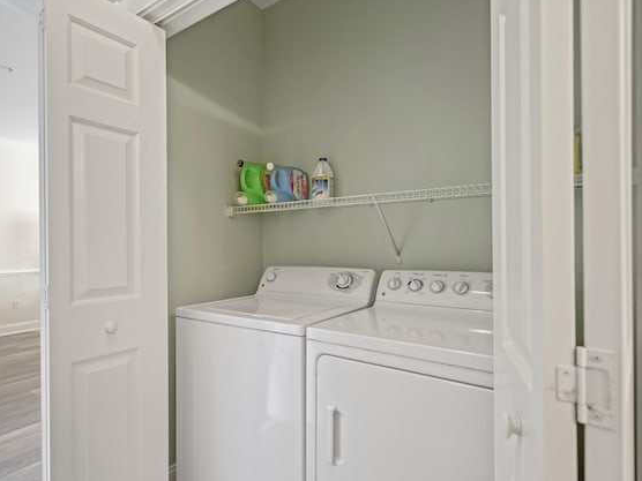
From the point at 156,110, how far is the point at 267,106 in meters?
0.95

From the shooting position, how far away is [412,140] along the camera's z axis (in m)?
1.88

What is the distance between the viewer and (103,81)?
1368mm

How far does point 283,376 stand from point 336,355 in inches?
10.0

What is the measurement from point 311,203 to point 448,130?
2.52 ft

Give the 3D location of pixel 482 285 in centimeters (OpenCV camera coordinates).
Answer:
(67, 19, 154)

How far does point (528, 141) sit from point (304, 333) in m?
0.97

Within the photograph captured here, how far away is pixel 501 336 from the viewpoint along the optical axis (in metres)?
0.86

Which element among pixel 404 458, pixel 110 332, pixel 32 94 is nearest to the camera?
pixel 404 458

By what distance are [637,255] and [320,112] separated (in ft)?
6.17

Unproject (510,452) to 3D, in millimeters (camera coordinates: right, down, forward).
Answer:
(380, 426, 738)

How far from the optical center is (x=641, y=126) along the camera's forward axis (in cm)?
52

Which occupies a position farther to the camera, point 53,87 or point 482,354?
point 53,87

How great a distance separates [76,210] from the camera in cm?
128

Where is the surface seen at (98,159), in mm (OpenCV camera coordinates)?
(-839, -305, 1348)

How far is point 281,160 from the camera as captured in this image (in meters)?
2.31

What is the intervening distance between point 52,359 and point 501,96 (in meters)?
1.57

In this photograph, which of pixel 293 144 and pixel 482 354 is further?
pixel 293 144

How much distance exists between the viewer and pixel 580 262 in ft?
1.82

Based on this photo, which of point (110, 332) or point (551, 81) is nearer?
point (551, 81)

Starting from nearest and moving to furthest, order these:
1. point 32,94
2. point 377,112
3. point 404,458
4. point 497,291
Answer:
1. point 497,291
2. point 404,458
3. point 377,112
4. point 32,94

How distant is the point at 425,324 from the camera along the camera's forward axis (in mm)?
1386

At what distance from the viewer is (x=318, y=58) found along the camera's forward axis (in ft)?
7.18
